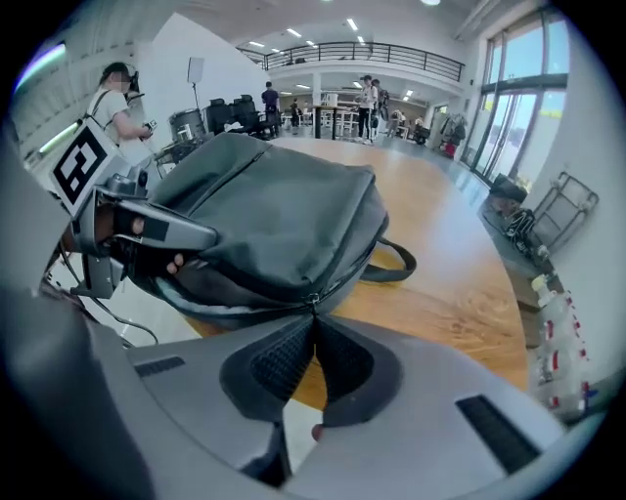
I want to know how far the surface at (221,125) is from the camera. Report lengths in m. Roughly is fine. Return JSON.
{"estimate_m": 2.0}
Can you tell how far the surface at (202,133) is from the camera? Report lengths in m. Roughly is fine. Return JSON.
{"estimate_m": 1.9}
Has the surface at (267,139) got more than 2 m of space between it and the camera? Return JSON.
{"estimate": true}
Any idea how far the surface at (221,125) is from the surface at (267,139)? Report lengths in m. Roughly is fine. Return JSON.
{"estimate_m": 1.2}
